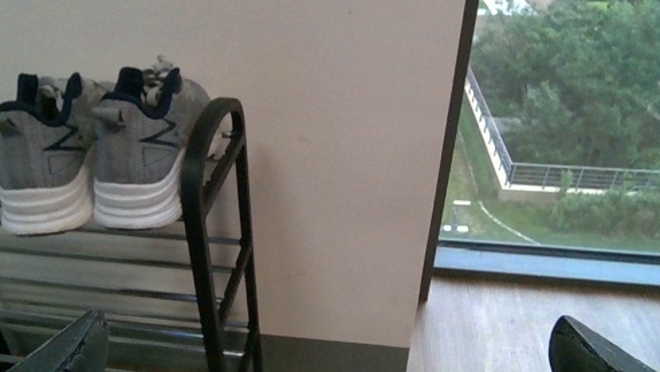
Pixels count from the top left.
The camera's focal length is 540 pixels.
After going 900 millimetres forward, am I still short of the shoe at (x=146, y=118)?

no

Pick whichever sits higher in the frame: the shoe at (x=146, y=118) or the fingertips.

the shoe at (x=146, y=118)

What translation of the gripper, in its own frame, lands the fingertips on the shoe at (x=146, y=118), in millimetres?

left: 126 millimetres, down: 88 millimetres, forward: 348 millimetres

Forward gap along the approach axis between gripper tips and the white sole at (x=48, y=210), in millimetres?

approx. 328 millimetres

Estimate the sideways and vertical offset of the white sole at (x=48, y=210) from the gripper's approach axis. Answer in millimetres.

left: 217 millimetres, down: 165 millimetres

